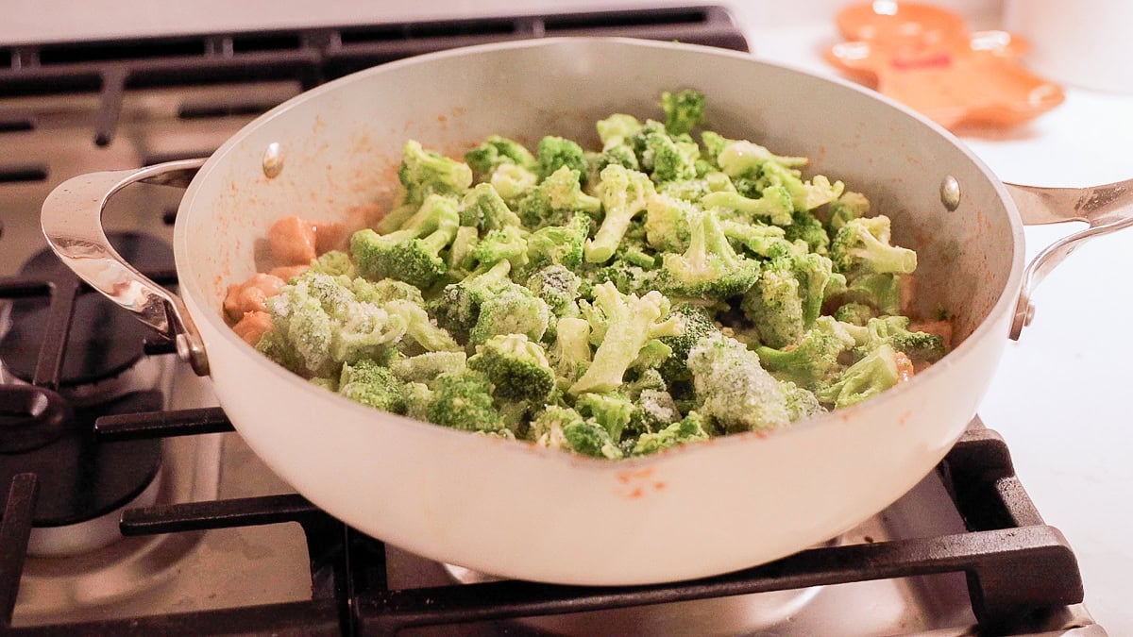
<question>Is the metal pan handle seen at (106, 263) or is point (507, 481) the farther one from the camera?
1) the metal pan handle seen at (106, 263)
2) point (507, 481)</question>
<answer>1) the metal pan handle seen at (106, 263)</answer>
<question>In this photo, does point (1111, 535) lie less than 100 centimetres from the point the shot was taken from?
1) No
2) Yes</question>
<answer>2) Yes</answer>
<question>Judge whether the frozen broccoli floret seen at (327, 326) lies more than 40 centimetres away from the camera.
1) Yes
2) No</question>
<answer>1) Yes</answer>
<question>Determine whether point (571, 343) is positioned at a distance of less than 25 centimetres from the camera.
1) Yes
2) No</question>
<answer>2) No</answer>
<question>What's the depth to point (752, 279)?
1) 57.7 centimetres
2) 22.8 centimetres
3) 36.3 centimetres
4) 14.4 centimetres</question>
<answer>1) 57.7 centimetres</answer>
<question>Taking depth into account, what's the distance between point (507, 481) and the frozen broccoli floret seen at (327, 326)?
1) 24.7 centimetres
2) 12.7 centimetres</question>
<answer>2) 12.7 centimetres</answer>
